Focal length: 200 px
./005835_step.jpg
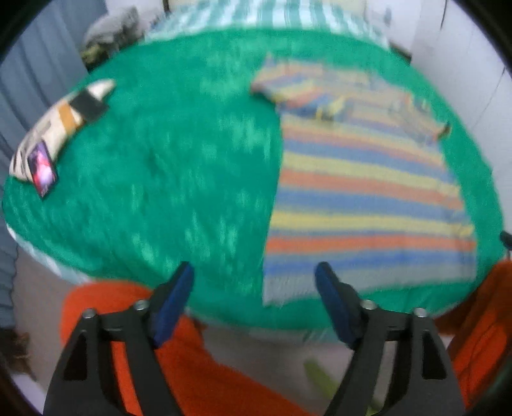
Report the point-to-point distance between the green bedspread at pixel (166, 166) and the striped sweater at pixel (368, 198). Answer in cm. Around 26.8 centimeters, point to point.
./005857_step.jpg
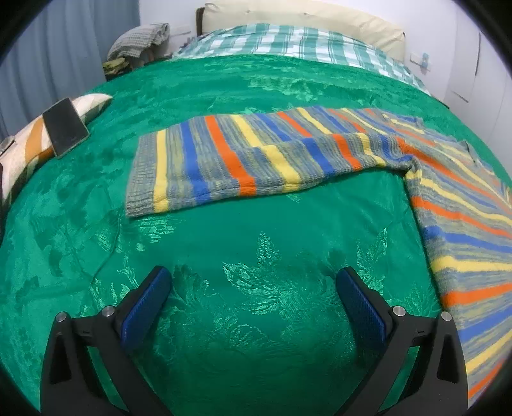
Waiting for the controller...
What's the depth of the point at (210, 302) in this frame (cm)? The point at (210, 302) sits about 8.0 centimeters away.
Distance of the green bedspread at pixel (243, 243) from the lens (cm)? I'd say 9.9 centimeters.
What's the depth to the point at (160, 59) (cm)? 115.1 centimeters or so.
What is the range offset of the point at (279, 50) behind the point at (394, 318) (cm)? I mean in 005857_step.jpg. Looks like 71.7 centimeters.
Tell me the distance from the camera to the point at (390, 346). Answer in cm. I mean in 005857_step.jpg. It's 4.1 centimeters away.
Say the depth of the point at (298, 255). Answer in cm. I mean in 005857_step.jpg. Close to 9.4 centimeters.
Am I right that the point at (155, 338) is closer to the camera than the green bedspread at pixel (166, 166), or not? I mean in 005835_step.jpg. yes
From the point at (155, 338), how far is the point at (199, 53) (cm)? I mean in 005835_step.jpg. I get 66.2 centimeters.
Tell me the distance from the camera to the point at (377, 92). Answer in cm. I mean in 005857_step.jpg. Depth: 30.5 centimeters.
